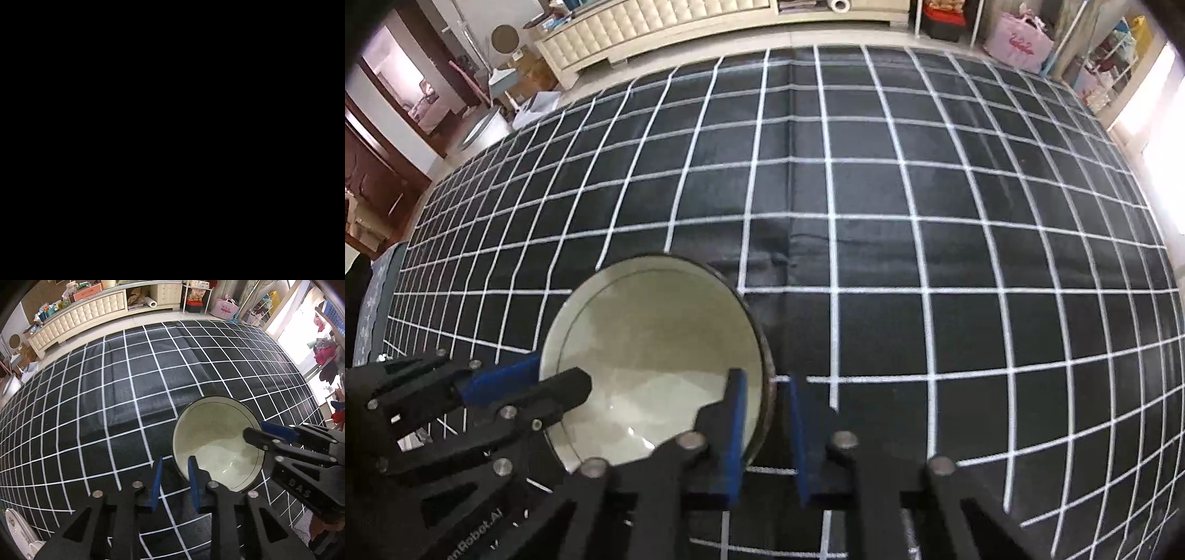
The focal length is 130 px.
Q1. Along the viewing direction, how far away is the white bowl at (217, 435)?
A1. ~5.9 in

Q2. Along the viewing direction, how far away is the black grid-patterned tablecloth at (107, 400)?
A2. ~7.0 in

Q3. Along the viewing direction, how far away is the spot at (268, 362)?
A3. ~9.9 in

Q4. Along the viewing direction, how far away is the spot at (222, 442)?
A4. ~5.9 in

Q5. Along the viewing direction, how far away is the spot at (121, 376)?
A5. ~7.6 in

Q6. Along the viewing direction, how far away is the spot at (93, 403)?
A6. ~6.8 in

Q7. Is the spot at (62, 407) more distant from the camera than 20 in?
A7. no

